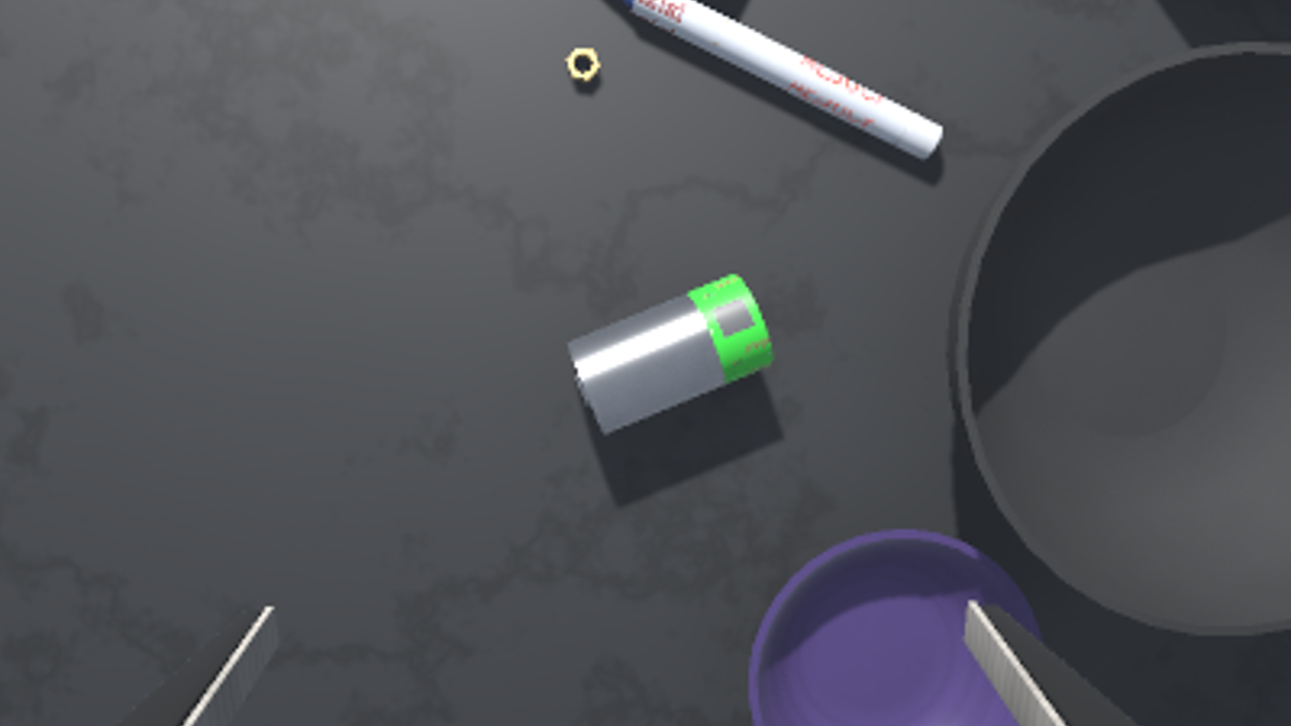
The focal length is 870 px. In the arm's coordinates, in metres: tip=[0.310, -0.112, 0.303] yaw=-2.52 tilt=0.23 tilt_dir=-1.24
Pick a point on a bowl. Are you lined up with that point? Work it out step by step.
Bowl: pixel (885, 679)
Where the gripper would land: (580, 412)
Offset right in the image ≈ 0.110 m
Offset up in the image ≈ -0.099 m
Image right, in the arm's axes = (cos(yaw), sin(yaw)) = (cos(-2.52), sin(-2.52)) = (-0.813, -0.582)
Image up, in the arm's axes = (-sin(yaw), cos(yaw)) = (0.582, -0.813)
Move = offset right × image right + offset up × image up = 0.110 × (-0.813, -0.582) + (-0.099) × (0.582, -0.813) = (-0.147, 0.016) m
Target = tip + move = (0.310, -0.112) + (-0.147, 0.016) = (0.163, -0.096) m
Length of the move = √((-0.147)² + 0.016²) = 0.148 m
Lined up (within 0.02 m)? 0.148 ≥ 0.02, so no
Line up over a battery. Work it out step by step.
Battery: pixel (669, 353)
Where the gripper would land: (580, 412)
Offset right in the image ≈ 0.027 m
Offset up in the image ≈ 0.022 m
Image right, in the arm's axes = (cos(yaw), sin(yaw)) = (cos(-2.52), sin(-2.52)) = (-0.813, -0.582)
Image up, in the arm's axes = (-sin(yaw), cos(yaw)) = (0.582, -0.813)
Move = offset right × image right + offset up × image up = 0.027 × (-0.813, -0.582) + 0.022 × (0.582, -0.813) = (-0.009, -0.034) m
Target = tip + move = (0.310, -0.112) + (-0.009, -0.034) = (0.301, -0.146) m
Length of the move = √((-0.009)² + (-0.034)²) = 0.035 m
Lined up before the move (within 0.02 m)? 0.035 ≥ 0.02, so no
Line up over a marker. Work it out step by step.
Marker: pixel (776, 62)
Where the gripper would land: (580, 412)
Offset right in the image ≈ 0.066 m
Offset up in the image ≈ 0.118 m
Image right, in the arm's axes = (cos(yaw), sin(yaw)) = (cos(-2.52), sin(-2.52)) = (-0.813, -0.582)
Image up, in the arm's axes = (-sin(yaw), cos(yaw)) = (0.582, -0.813)
Move = offset right × image right + offset up × image up = 0.066 × (-0.813, -0.582) + 0.118 × (0.582, -0.813) = (0.015, -0.134) m
Target = tip + move = (0.310, -0.112) + (0.015, -0.134) = (0.325, -0.246) m
Length of the move = √(0.015² + (-0.134)²) = 0.135 m
Lined up before the move (within 0.02 m)? 0.135 ≥ 0.02, so no
